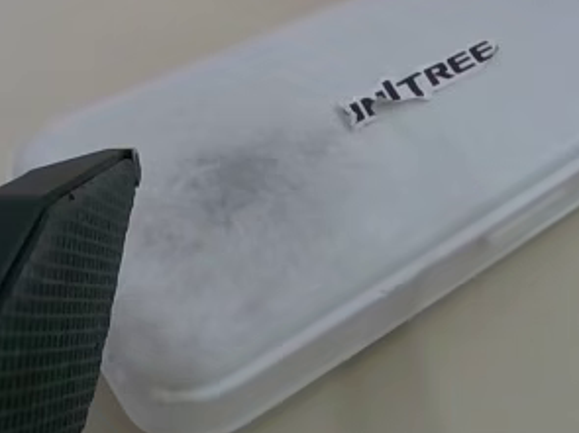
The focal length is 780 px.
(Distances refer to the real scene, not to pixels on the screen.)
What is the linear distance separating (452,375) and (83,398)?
0.305 ft

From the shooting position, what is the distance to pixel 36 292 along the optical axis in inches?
2.86

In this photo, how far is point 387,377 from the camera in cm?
16.1

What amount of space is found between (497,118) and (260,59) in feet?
0.183

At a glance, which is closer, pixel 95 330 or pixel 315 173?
pixel 95 330

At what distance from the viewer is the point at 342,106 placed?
16.7 cm

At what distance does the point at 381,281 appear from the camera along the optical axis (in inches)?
5.56

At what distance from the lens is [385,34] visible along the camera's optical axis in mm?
184

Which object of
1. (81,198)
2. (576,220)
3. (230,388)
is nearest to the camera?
(81,198)

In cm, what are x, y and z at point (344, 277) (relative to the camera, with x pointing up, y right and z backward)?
(-1.1, 1.0, -14.0)

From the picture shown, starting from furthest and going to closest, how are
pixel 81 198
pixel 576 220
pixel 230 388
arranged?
pixel 576 220 → pixel 230 388 → pixel 81 198

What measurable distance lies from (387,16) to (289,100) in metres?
0.041

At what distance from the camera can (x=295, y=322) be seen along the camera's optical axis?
135 mm

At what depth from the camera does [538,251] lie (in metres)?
0.179

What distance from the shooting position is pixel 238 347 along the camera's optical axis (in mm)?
131

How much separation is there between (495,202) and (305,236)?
4.0cm

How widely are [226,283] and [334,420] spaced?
39 millimetres

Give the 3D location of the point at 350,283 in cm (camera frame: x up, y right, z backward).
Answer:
(-1.2, 1.1, -13.9)

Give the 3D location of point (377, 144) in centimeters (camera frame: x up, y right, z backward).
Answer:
(1.5, 1.8, -15.9)

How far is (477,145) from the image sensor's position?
0.160m

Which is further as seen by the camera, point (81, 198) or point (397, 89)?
point (397, 89)
